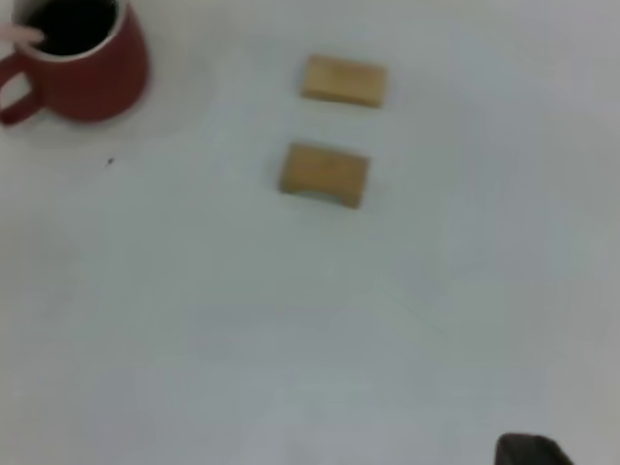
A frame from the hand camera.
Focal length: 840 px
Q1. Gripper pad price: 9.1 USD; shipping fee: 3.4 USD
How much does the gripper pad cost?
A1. The gripper pad costs 9.1 USD.

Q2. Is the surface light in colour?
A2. Yes, it is.

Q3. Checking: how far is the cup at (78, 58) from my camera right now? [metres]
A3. around 0.576m

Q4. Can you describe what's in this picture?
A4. A dark red mug and two tan, wooden-looking blocks sit on a pale surface, with a dark object poking in at the bottom right.

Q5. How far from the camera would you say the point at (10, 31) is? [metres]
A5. around 0.577m

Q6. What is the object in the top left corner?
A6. A dark red mug.

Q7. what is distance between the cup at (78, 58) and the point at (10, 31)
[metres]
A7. around 0.050m

